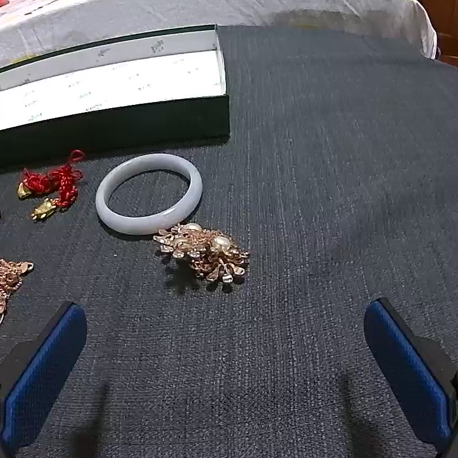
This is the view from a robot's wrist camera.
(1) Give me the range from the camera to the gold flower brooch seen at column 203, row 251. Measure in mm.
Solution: The camera is 166 millimetres from the gold flower brooch seen at column 203, row 251.
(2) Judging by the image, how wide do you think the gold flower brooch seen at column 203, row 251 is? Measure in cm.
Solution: Around 2.3 centimetres across.
